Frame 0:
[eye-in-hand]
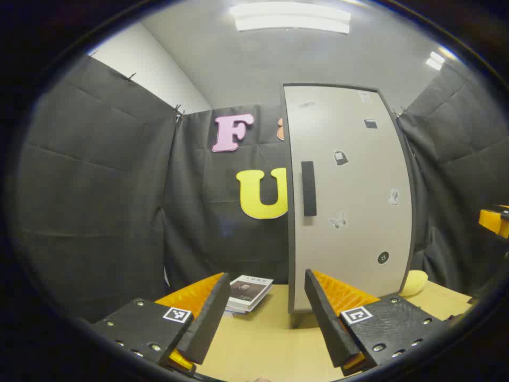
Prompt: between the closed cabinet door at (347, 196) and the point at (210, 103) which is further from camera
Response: The point at (210, 103)

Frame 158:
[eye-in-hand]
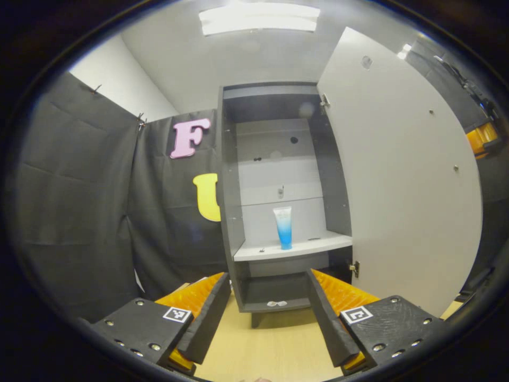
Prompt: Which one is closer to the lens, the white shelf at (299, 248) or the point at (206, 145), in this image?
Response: The white shelf at (299, 248)

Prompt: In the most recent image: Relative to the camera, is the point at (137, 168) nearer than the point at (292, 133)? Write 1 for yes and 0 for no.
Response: 0

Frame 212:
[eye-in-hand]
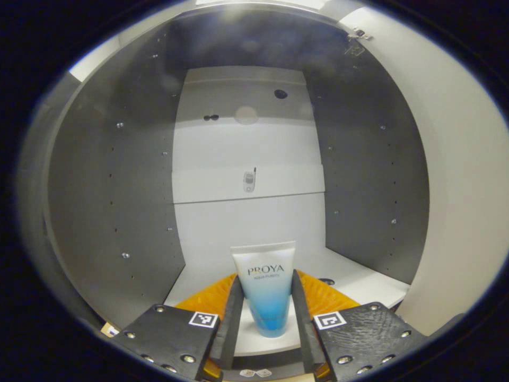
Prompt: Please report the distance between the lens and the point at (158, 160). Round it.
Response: 12 inches

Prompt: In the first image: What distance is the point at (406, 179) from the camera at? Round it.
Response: 12 inches

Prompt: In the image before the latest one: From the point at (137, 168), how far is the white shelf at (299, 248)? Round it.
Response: 49 inches

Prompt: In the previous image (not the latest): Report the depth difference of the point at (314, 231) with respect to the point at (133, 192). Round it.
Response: -11 inches

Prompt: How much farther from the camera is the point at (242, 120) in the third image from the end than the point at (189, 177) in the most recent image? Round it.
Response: 32 inches

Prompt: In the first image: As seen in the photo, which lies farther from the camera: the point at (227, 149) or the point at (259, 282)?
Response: The point at (227, 149)

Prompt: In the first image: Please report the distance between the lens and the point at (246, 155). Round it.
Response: 44 inches

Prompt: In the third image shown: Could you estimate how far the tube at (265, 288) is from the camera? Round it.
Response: 4 inches

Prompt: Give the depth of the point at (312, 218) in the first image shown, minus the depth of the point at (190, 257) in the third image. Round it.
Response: 2 inches

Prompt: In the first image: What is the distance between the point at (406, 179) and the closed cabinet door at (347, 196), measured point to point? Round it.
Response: 7 inches

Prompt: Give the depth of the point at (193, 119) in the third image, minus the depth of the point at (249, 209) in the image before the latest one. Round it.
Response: -15 inches

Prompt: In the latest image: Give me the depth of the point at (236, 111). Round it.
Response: 15 inches

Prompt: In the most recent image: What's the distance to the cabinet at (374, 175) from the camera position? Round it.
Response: 9 inches

